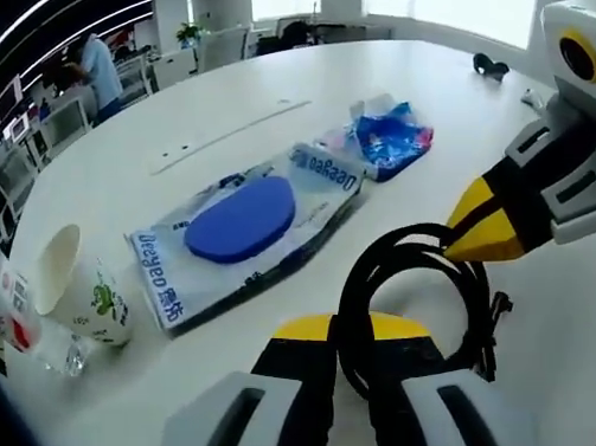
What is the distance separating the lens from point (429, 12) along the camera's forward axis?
139.9cm

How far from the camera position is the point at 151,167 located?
1.059 feet

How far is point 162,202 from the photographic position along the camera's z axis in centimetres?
26.2

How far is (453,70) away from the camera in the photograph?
2.028 ft

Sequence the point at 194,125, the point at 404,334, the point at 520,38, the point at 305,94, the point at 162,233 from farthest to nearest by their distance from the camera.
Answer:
the point at 520,38 > the point at 305,94 > the point at 194,125 > the point at 162,233 > the point at 404,334

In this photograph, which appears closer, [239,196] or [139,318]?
[139,318]

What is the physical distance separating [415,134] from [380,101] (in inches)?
2.56

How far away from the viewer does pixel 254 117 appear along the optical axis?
0.386 m

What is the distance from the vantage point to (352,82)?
48.7 centimetres

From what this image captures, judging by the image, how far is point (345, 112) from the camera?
0.367 m

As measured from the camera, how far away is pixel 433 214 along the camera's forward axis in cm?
20.7

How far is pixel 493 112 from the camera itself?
0.369 meters

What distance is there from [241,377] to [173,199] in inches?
9.73

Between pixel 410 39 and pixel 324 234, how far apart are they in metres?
2.458

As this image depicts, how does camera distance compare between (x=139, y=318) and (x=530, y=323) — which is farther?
(x=139, y=318)

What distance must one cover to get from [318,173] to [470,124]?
30.6 cm

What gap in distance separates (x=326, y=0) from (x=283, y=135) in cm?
296.6

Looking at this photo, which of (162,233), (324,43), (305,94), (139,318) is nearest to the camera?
(139,318)

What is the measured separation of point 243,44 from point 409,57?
1279 mm

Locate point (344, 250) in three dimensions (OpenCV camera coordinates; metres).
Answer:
(0.036, 0.022, 0.194)

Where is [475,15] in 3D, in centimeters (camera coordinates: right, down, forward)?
(135.1, -170.1, 110.4)

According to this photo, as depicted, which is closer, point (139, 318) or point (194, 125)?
point (139, 318)

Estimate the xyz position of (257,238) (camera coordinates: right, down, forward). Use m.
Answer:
(-0.032, 0.012, 0.196)
